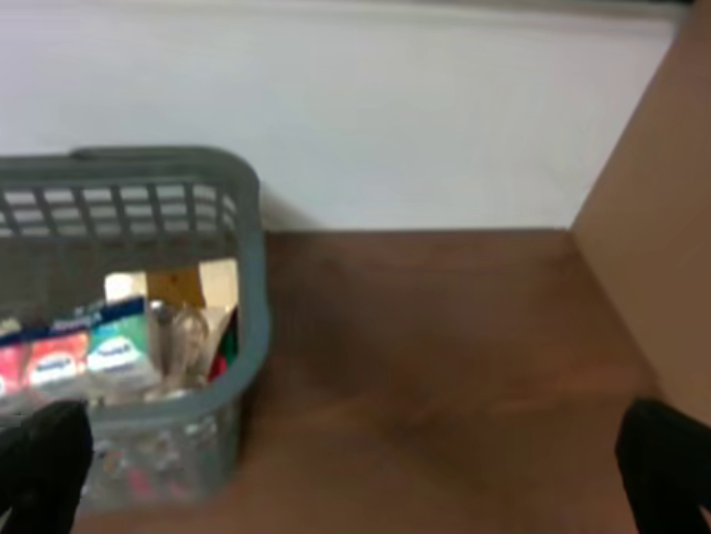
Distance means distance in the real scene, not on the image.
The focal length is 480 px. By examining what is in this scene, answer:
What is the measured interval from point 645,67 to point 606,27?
3.90 inches

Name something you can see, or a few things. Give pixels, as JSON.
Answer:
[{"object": "container", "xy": [239, 252]}]

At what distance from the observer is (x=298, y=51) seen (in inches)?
23.97

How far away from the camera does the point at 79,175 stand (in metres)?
0.480

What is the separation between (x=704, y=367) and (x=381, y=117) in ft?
1.775

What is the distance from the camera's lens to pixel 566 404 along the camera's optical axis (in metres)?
0.644

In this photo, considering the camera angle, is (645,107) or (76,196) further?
(645,107)

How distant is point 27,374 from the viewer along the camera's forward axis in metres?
0.419

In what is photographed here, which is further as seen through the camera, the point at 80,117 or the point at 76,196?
the point at 80,117

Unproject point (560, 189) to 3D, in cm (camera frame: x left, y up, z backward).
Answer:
(-35.8, 13.6, -83.2)

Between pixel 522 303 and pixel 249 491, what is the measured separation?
1.595 feet

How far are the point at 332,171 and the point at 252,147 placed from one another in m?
0.128

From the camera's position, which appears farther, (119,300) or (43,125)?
(43,125)

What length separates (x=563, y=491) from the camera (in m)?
0.564

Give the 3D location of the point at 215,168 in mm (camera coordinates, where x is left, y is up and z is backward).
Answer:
(143, 101, -491)

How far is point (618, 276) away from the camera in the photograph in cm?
76.8

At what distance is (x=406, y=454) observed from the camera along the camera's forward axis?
22.86 inches

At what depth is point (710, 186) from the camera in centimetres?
59.1
